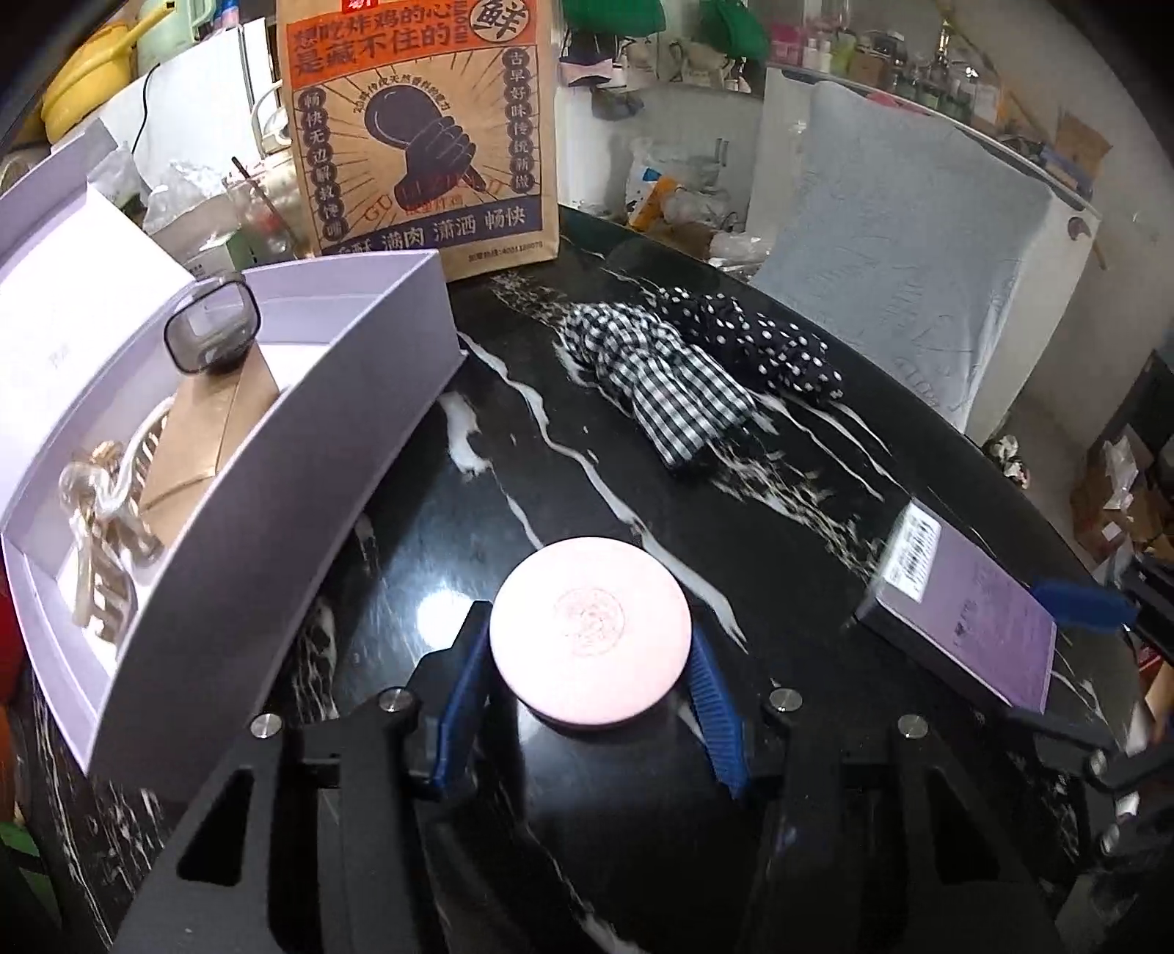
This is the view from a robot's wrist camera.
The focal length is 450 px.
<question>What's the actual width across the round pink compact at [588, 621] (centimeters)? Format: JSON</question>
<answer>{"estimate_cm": 4.9}</answer>
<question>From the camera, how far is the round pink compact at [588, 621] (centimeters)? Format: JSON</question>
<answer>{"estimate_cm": 10.6}</answer>
